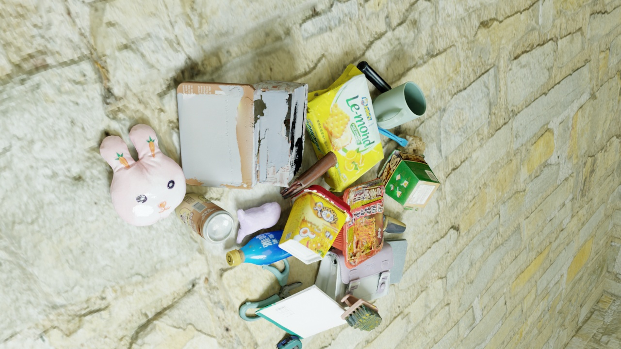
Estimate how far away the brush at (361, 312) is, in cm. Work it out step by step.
Edges: (340, 300), (381, 320)
Actual span across the view ≈ 10.6 cm
Span in the image = √((381 − 340)² + (320 − 300)²) = 46 px
Focal length ≈ 450 px
Distance = focal length × actual span / span in the image = 450 × 10.6 / 46 = 103.7 cm
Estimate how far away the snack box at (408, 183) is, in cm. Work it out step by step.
Edges: (386, 161), (431, 196)
Actual span across the view ≈ 14.2 cm
Span in the image = √((431 − 386)² + (196 − 161)²) = 57 px
Distance = focal length × actual span / span in the image = 450 × 14.2 / 57 = 112.1 cm
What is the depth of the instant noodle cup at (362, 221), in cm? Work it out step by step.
Edges: (358, 184), (356, 266)
Actual span across the view ≈ 19.0 cm
Span in the image = √((358 − 356)² + (266 − 184)²) = 82 px
Distance = focal length × actual span / span in the image = 450 × 19.0 / 82 = 104.3 cm
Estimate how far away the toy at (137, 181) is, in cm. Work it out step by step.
Edges: (132, 127), (167, 216)
Actual span across the view ≈ 15.4 cm
Span in the image = √((167 − 132)² + (216 − 127)²) = 96 px
Distance = focal length × actual span / span in the image = 450 × 15.4 / 96 = 72.2 cm
